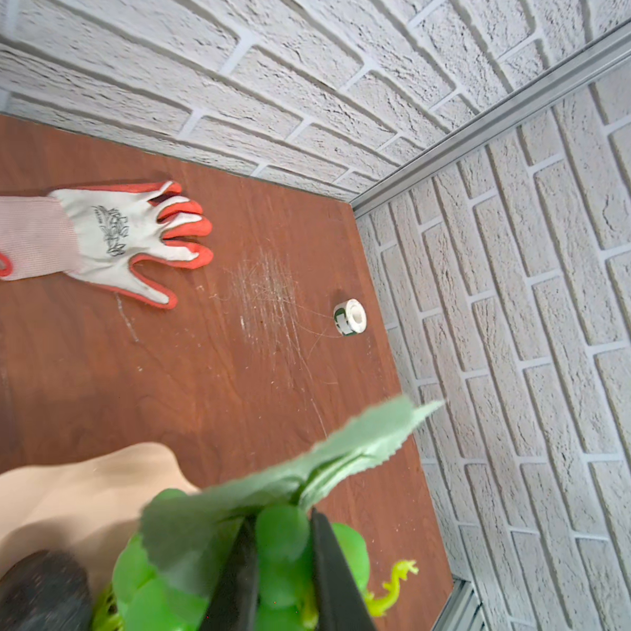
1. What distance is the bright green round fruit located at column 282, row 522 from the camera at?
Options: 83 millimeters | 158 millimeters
83 millimeters
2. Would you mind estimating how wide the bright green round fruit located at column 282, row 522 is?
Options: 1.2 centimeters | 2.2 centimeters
1.2 centimeters
